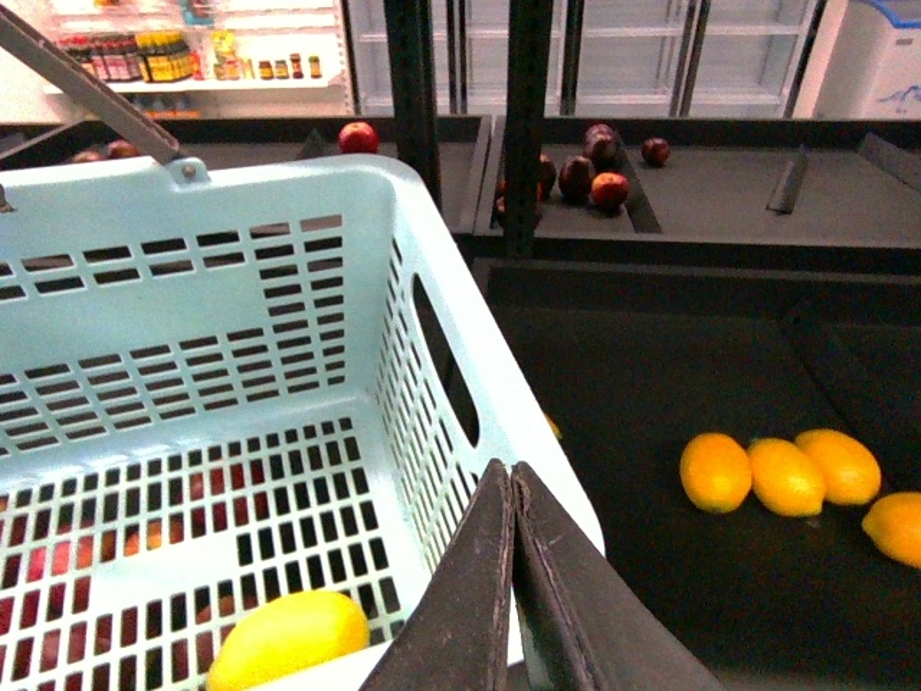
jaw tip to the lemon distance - 0.230 meters
